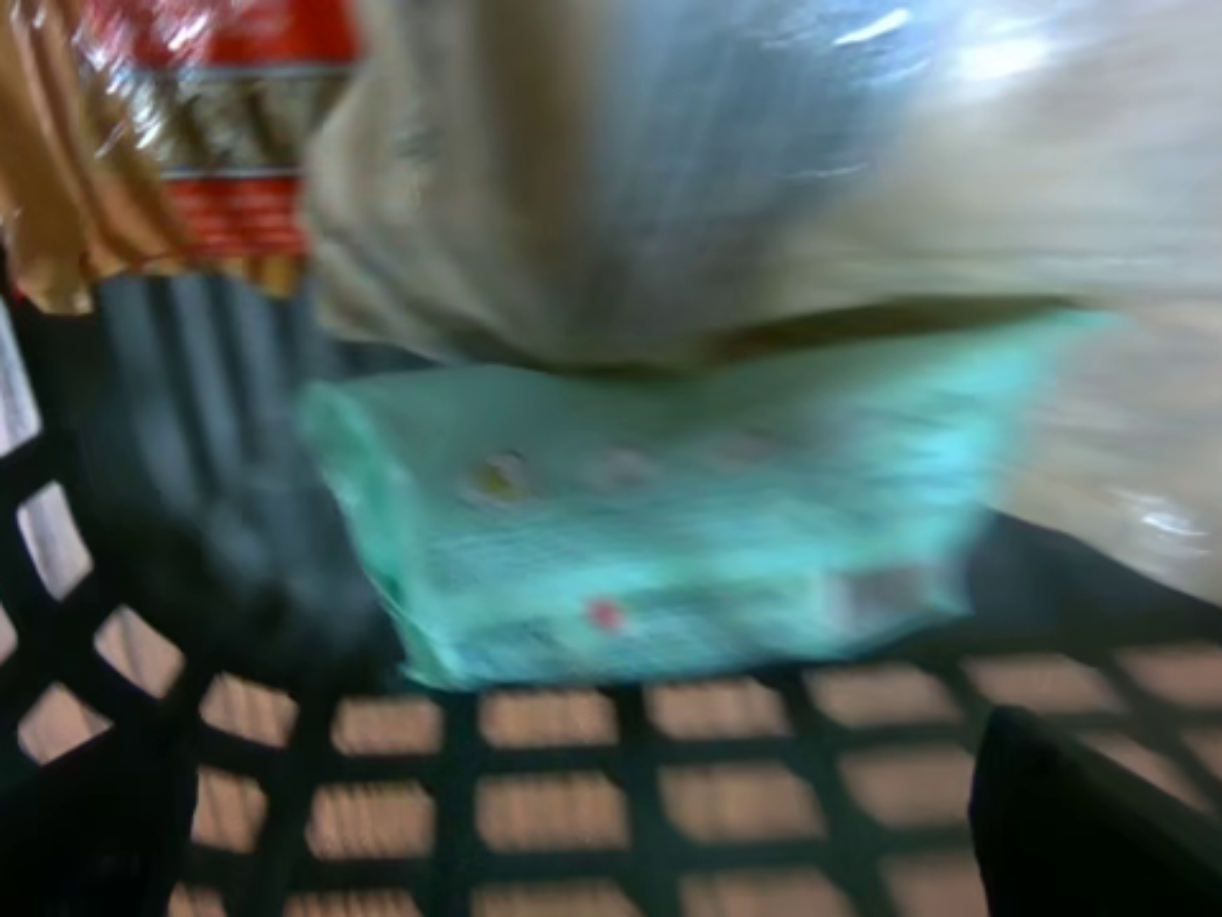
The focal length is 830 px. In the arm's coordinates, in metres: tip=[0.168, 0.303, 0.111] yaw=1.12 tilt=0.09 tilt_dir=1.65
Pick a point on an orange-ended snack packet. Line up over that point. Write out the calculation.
Orange-ended snack packet: at (136, 105)
Where the gripper would land: (544, 528)
Gap right in the image: about -0.062 m
Gap up in the image: about 0.069 m
Image right, in the arm's axes = (cos(yaw), sin(yaw)) = (cos(1.12), sin(1.12)) = (0.436, 0.900)
Image up, in the arm's axes = (-sin(yaw), cos(yaw)) = (-0.900, 0.436)
Move = gap right * image right + gap up * image up = -0.062 * (0.436, 0.900) + 0.069 * (-0.900, 0.436) = (-0.089, -0.026) m
New position = tip + move = (0.168, 0.303) + (-0.089, -0.026) = (0.079, 0.277) m
Length of the move = sqrt((-0.089)^2 + (-0.026)^2) = 0.093 m
Lined up already (within 0.02 m)? 0.093 >= 0.02, so no
